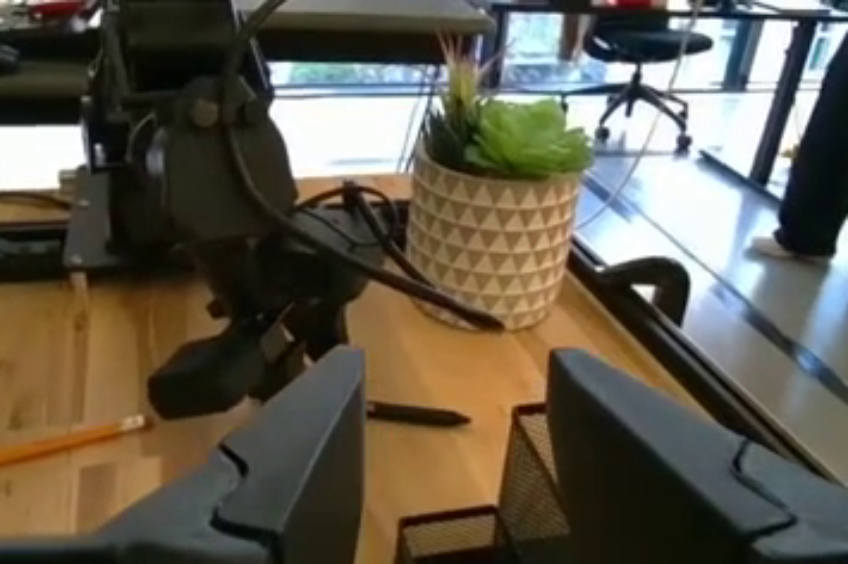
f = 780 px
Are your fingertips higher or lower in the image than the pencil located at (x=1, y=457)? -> Higher.
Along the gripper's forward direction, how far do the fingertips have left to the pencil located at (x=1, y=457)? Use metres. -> About 0.271 meters.
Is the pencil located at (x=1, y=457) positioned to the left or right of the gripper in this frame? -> Left.
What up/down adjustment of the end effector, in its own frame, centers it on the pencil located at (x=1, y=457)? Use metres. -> Down: 0.211 meters.
